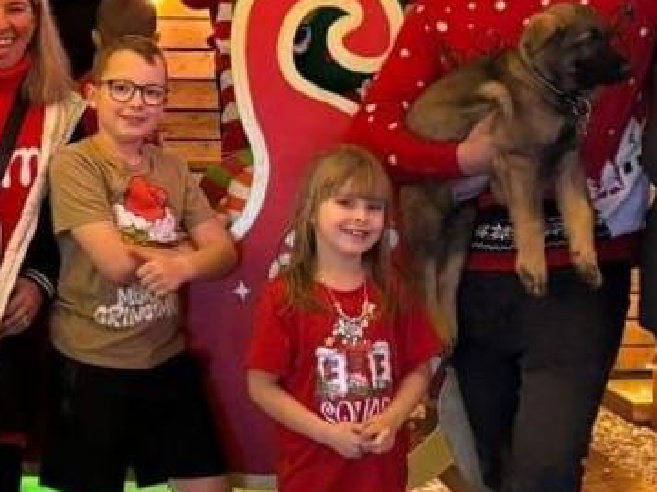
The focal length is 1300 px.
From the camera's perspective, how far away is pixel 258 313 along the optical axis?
2.59m

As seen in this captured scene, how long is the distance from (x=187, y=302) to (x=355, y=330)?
1.57 feet

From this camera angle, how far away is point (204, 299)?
292cm

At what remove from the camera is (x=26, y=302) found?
2624 mm

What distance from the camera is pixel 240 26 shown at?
286cm

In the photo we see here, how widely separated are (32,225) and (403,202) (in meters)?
0.75

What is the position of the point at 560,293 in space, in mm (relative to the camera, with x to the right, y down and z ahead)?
(440, 90, 2648)

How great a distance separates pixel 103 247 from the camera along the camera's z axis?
252 centimetres

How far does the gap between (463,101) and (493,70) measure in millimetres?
78

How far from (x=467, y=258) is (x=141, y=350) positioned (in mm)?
677

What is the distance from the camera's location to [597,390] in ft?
8.78

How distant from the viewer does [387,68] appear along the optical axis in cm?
269

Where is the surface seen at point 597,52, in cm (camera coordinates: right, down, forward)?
(47, -35, 242)

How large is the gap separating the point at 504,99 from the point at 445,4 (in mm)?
297

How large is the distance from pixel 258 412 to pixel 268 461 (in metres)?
0.12

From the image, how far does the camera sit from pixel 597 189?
2636mm

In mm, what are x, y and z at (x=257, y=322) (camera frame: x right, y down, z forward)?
(-144, 153, 2616)

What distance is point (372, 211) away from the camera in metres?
2.53
